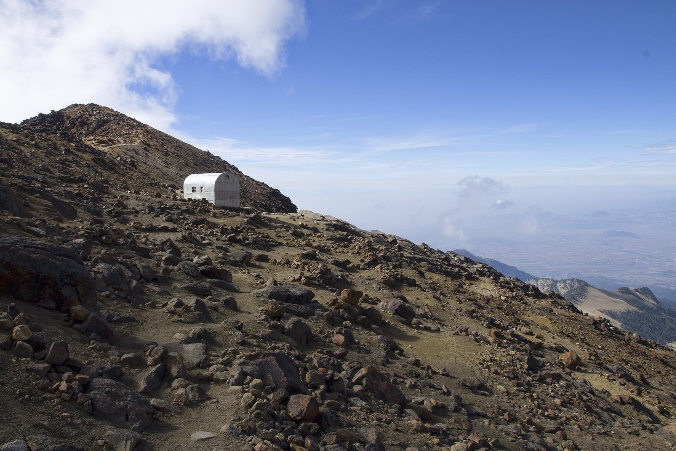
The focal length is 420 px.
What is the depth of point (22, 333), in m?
5.910
